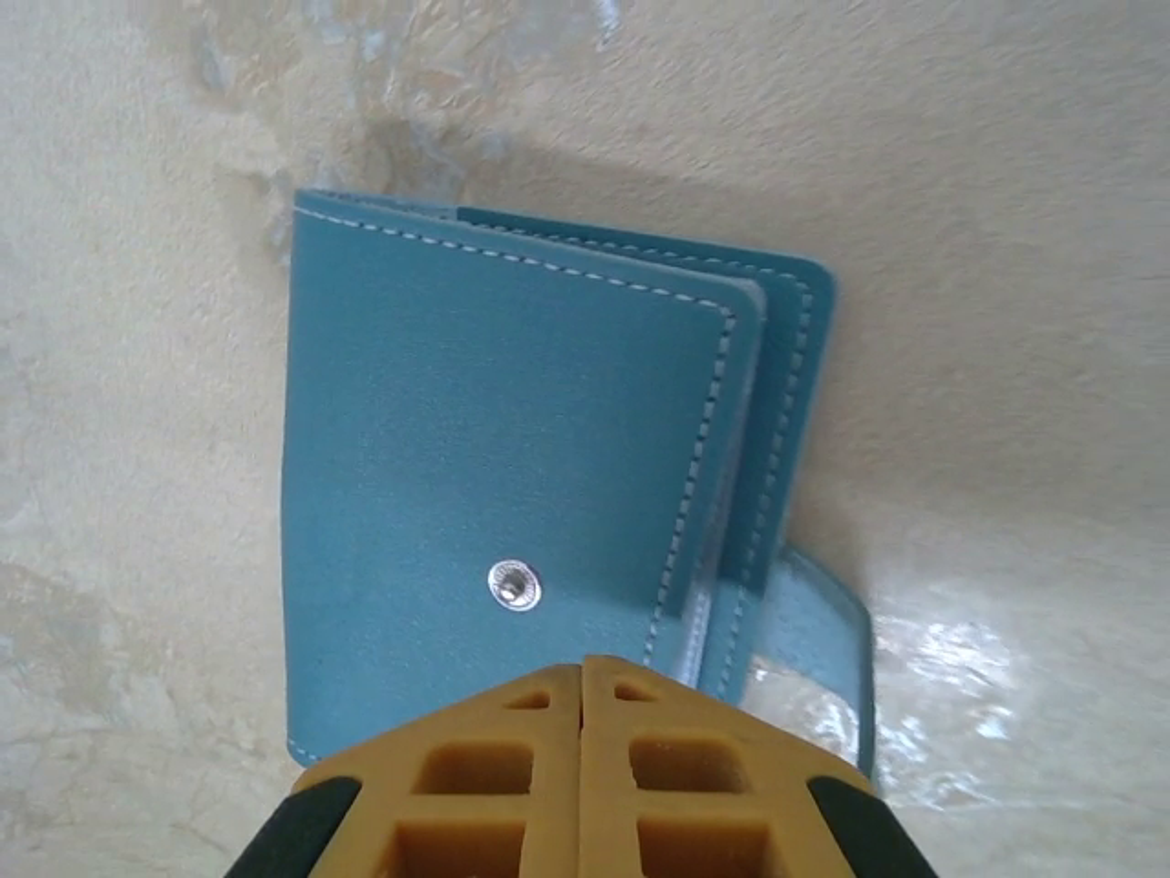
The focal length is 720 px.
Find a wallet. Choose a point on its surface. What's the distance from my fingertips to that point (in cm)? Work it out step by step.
Where the fingertips would meet: at (586, 694), depth ≈ 9.4 cm
Wallet: at (545, 416), depth ≈ 10.1 cm
Forward = object depth - fingertip depth = 10.1 - 9.4 = 0.7 cm
Right of the fingertips ≈ -0.6 cm
Down from the fingertips ≈ -3.6 cm
Total distance = √(forward² + right² + down²) = √(0.7² + (-0.6)² + (-3.6)²) = 3.7 cm
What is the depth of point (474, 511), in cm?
10.9
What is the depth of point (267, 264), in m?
0.13
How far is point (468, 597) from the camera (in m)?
0.11
